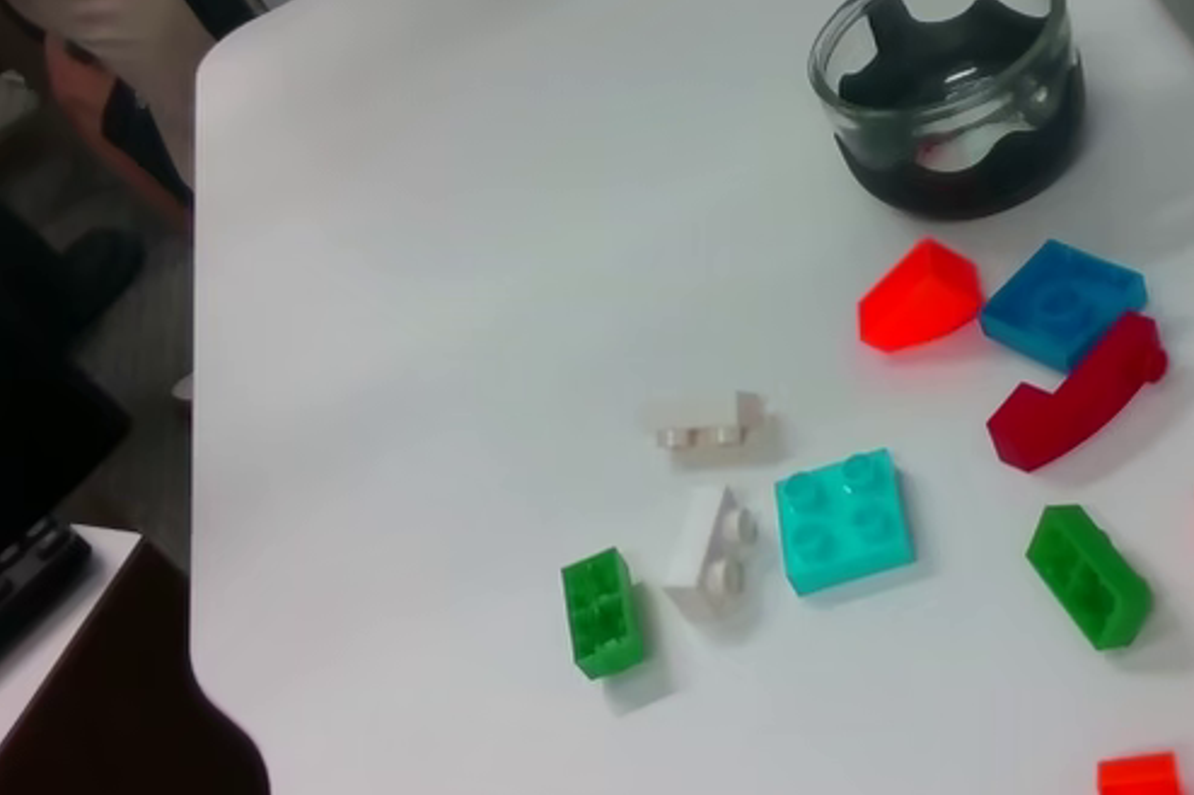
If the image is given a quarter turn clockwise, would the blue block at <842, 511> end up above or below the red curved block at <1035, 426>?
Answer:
above
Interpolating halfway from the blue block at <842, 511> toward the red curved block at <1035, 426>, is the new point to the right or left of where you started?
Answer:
right
